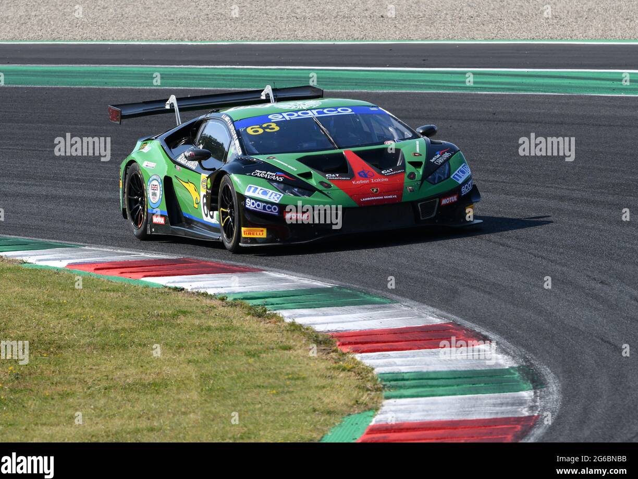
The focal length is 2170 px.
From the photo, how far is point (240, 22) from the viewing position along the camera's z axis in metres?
61.9

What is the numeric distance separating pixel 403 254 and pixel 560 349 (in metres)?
5.97

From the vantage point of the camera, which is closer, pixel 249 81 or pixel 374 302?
pixel 374 302

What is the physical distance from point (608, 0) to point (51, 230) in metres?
34.0

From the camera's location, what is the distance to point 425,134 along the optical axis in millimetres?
22253

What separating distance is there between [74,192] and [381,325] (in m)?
13.7

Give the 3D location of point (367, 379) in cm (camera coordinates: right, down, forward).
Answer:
(30, 87, 1343)

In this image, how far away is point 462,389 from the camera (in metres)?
13.0

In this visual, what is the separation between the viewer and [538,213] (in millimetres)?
23318

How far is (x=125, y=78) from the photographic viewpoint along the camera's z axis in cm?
4715

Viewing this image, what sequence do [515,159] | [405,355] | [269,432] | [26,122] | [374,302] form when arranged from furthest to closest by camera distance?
[26,122] → [515,159] → [374,302] → [405,355] → [269,432]

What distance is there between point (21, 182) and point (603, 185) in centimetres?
926

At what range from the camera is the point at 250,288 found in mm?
18749

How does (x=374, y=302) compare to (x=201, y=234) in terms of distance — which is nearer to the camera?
(x=374, y=302)

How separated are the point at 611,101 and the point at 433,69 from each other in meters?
9.45

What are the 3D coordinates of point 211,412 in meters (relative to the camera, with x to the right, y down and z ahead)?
(-0.61, 0.98, 12.27)

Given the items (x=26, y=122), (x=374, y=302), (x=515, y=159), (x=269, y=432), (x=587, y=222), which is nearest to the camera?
(x=269, y=432)

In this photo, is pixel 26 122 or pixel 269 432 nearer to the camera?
pixel 269 432

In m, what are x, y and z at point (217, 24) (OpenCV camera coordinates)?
(-2.92, -6.15, 62.09)

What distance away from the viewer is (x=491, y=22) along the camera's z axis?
5576 cm

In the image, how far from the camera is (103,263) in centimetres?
2168

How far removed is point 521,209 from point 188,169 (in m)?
3.86

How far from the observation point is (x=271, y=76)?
45685 mm
